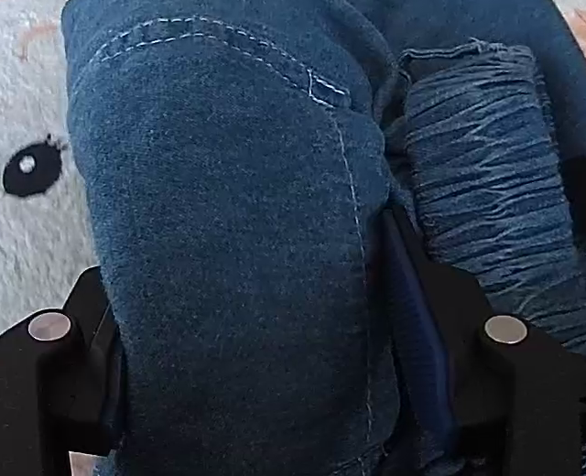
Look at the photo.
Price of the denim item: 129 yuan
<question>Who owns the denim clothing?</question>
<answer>The photo can't tell me who owns it.</answer>
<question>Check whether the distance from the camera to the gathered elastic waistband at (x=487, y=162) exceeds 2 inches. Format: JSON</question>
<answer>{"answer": true}</answer>
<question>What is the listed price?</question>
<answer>129 yuan</answer>
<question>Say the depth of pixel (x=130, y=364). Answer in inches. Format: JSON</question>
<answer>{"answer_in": 3.4}</answer>
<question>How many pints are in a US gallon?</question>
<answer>There are 8 US pints in a US gallon.</answer>
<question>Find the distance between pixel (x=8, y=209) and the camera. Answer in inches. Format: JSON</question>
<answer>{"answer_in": 8.3}</answer>
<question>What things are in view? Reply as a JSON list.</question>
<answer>["blue denim clothing", "black gripper jaws", "pale fabric with a cartoon eye"]</answer>
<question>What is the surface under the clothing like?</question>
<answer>It is a pale, soft-looking fabric with a black cartoon eye on it.</answer>
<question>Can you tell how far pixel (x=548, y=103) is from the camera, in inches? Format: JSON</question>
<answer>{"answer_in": 5.4}</answer>
